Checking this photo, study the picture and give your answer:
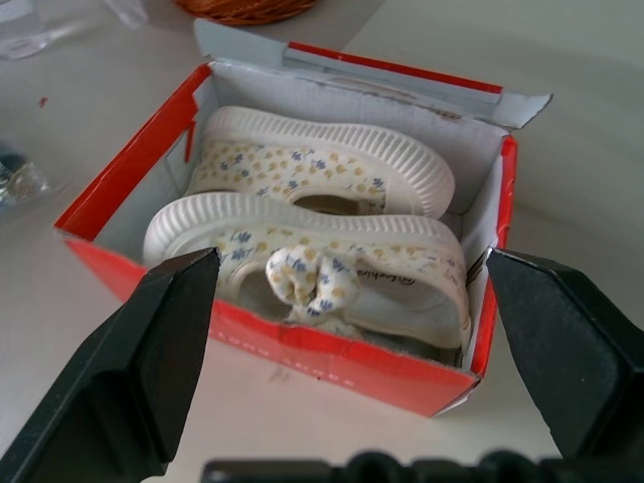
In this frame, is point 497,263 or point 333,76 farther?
point 333,76

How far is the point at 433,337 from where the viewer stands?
0.198 meters

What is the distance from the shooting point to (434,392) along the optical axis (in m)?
0.176

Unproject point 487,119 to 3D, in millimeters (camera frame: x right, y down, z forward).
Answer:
(95, -70, 224)

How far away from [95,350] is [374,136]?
196 millimetres

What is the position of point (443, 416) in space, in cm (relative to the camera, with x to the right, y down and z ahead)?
(6.5, 9.3, 21.0)

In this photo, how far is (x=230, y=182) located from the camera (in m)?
0.240

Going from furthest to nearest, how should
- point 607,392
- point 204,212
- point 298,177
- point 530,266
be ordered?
1. point 298,177
2. point 204,212
3. point 530,266
4. point 607,392

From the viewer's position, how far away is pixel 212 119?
0.253 metres

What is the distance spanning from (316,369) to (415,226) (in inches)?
3.60

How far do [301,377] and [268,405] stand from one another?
0.075ft

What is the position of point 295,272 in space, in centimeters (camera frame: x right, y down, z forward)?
(-1.1, 1.3, 17.2)

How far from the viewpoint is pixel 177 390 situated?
72 millimetres

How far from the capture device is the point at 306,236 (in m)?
0.195

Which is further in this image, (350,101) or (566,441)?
(350,101)

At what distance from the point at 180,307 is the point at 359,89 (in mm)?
198

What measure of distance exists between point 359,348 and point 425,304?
5.4cm

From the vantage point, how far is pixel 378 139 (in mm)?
228

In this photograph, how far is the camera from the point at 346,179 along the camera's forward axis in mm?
228

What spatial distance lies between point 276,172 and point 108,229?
0.096 metres

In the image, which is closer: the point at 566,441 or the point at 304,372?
the point at 566,441

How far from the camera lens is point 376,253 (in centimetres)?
19.5

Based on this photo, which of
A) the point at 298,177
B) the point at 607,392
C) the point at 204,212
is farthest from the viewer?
the point at 298,177
